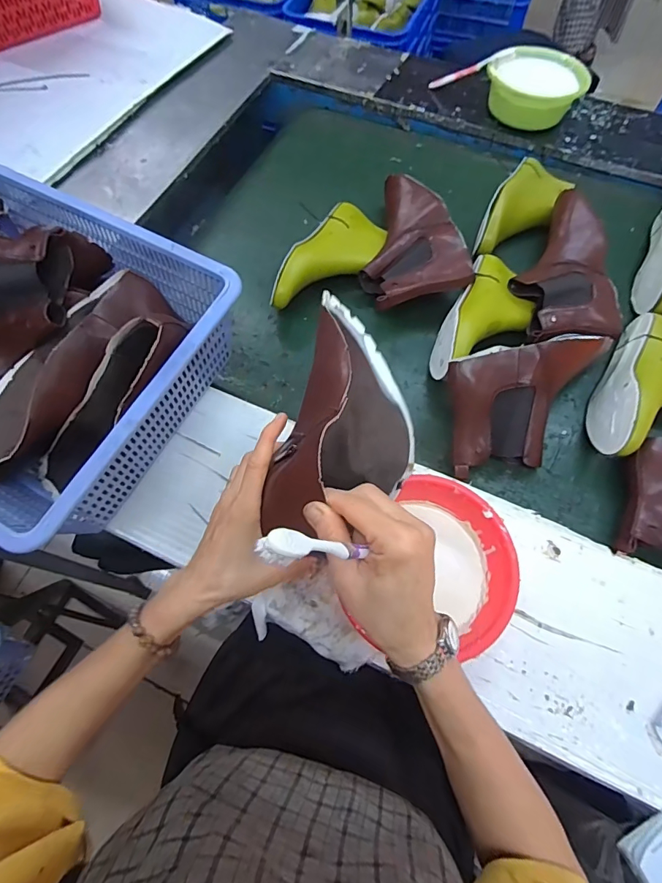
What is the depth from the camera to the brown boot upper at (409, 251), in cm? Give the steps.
Edges: (395, 174), (395, 306)
True span across the line of sight: about 22.1 cm
Span in the image = 306 - 174 = 132 px
Focal length: about 440 px
Depth = focal length * true span / span in the image = 440 * 22.1 / 132 = 73.7 cm
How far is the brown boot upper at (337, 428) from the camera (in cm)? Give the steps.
Edges: (337, 299), (264, 535)
True span across the line of sight: about 22.8 cm
Span in the image = sqrt((337 - 264)^2 + (535 - 299)^2) = 247 px
Depth = focal length * true span / span in the image = 440 * 22.8 / 247 = 40.6 cm
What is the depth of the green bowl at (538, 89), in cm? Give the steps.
Edges: (489, 87), (590, 87)
True span across the line of sight: about 20.3 cm
Span in the image = 590 - 489 = 101 px
Depth = focal length * true span / span in the image = 440 * 20.3 / 101 = 88.4 cm
